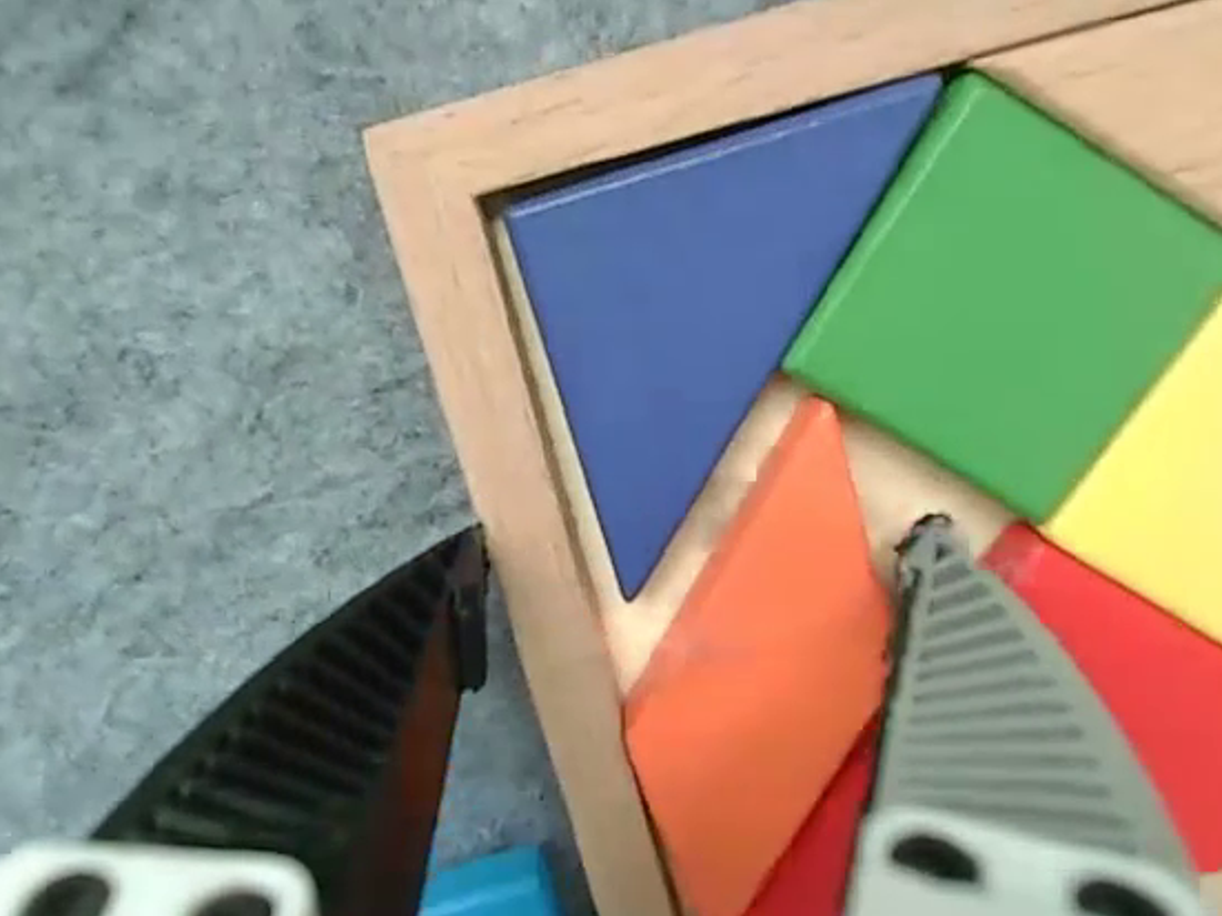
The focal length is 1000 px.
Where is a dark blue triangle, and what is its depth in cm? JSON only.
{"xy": [688, 322], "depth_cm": 10.9}
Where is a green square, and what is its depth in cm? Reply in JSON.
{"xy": [1010, 311], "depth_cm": 10.6}
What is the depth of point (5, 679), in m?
0.136
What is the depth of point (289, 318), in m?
0.120
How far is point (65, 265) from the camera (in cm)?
12.0
